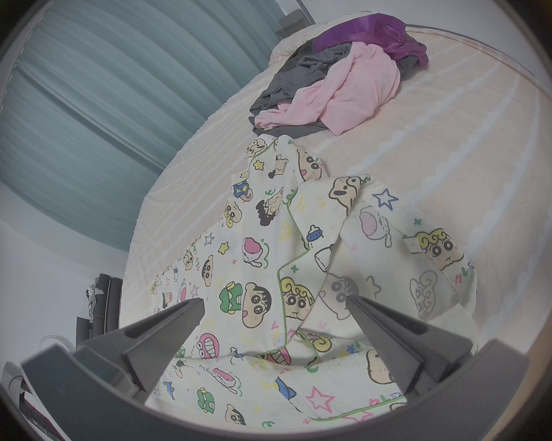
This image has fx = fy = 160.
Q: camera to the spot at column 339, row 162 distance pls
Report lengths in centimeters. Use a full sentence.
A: In camera coordinates, the spot at column 339, row 162 has a depth of 21.0 cm.
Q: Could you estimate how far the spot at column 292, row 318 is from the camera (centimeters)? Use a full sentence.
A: In camera coordinates, the spot at column 292, row 318 has a depth of 14.7 cm.
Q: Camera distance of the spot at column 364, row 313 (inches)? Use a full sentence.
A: In camera coordinates, the spot at column 364, row 313 has a depth of 2.7 in.
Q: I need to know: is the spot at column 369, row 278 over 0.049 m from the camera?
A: Yep
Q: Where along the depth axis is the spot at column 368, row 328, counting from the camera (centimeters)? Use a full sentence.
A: The distance between the lens and the spot at column 368, row 328 is 6.3 cm.
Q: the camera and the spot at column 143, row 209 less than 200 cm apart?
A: Yep
